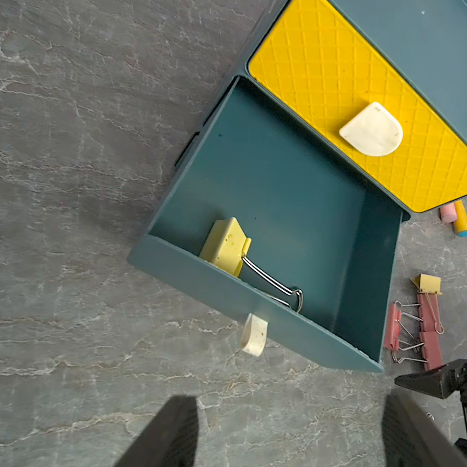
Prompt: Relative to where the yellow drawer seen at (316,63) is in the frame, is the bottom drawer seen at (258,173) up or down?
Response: Down.

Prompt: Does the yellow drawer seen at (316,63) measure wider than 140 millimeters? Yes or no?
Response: No.

